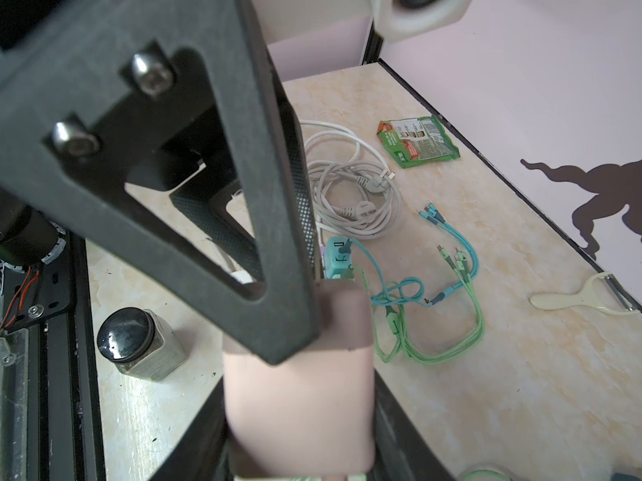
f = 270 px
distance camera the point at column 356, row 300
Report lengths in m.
I'd say 0.074 meters.

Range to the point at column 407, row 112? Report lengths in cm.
Its depth is about 61.6 centimeters.

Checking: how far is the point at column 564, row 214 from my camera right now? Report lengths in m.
Close to 0.522 meters.

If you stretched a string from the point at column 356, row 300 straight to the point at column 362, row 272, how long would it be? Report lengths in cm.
The distance is about 33.5 centimeters.

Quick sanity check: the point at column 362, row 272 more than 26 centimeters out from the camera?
yes

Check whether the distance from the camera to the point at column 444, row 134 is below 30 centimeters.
no

